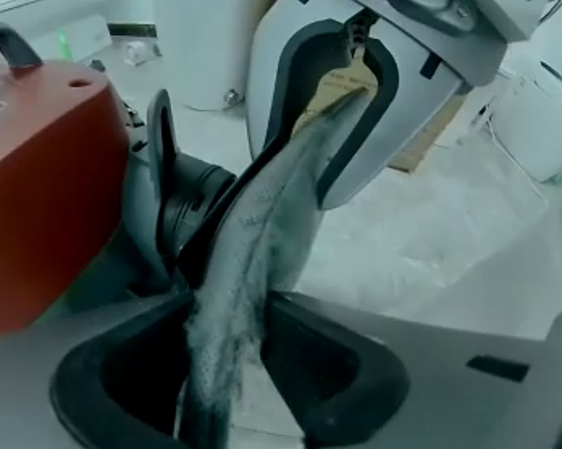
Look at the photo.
Tell me if pixel <230, 131> is nearer to the camera than 32 cm.
No.

Tell me if pixel <415, 268> is nearer to the camera than 100 cm.
Yes.

Tell me if pixel <398, 163> is nearer to the camera than 180 cm.
Yes.

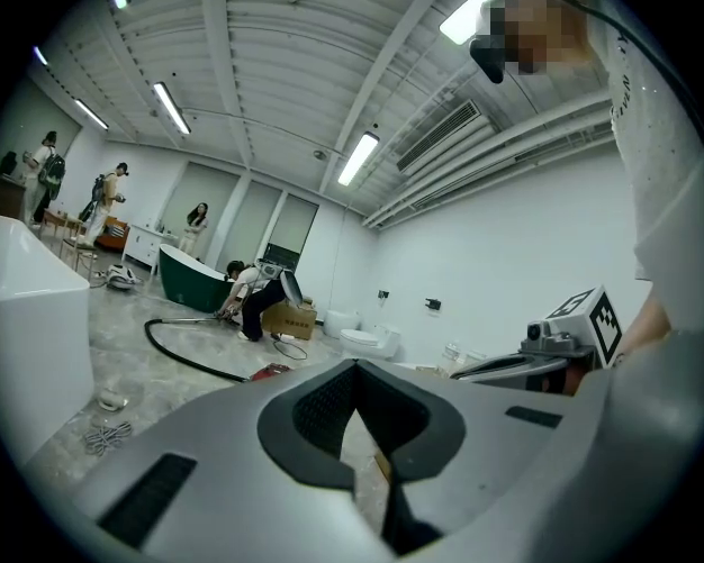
Tell me if pixel <334, 221> is nearer to the camera than 670 cm.
Yes.

Tell me if pixel <333, 171> is nearer to the camera than 120 cm.
No.

Tell me if pixel <255, 360> is nearer to the camera than 200 cm.
Yes.

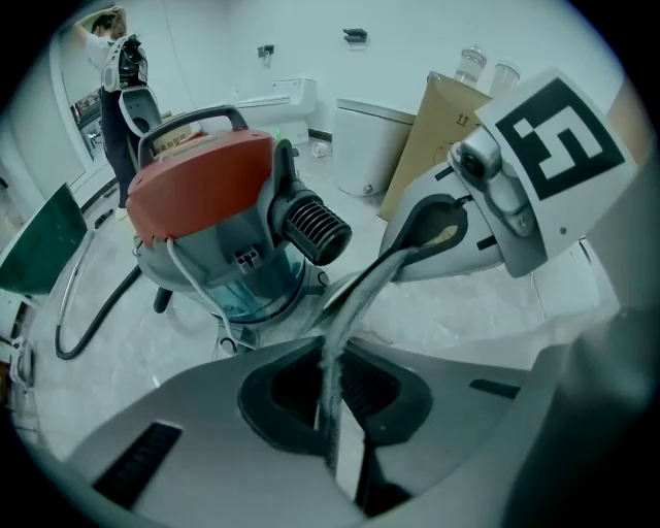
Tell me if pixel <402, 274> is nearer to the camera than 20 cm.
Yes.

Tell me if pixel <270, 206> is nearer to the camera than 8.4 cm.
No.

Tell me if pixel <376, 226> is nearer to the camera than 100 cm.
Yes.

